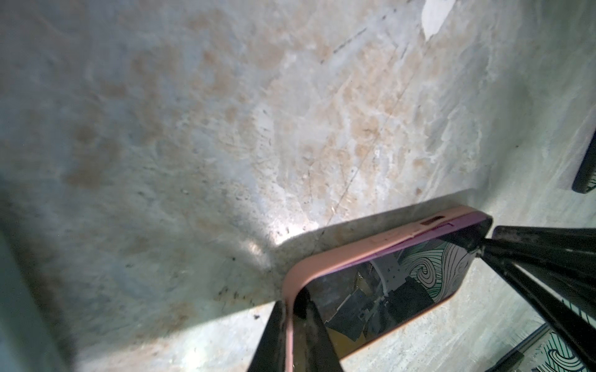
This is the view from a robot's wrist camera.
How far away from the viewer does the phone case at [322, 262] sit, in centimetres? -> 9.5 centimetres
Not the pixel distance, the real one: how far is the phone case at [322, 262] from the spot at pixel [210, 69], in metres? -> 0.081 metres
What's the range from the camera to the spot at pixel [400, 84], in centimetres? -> 9.3 centimetres
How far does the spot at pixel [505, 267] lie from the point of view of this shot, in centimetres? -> 13.4 centimetres
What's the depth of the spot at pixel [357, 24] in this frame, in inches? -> 3.0 inches
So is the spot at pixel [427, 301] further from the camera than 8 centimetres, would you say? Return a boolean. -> True
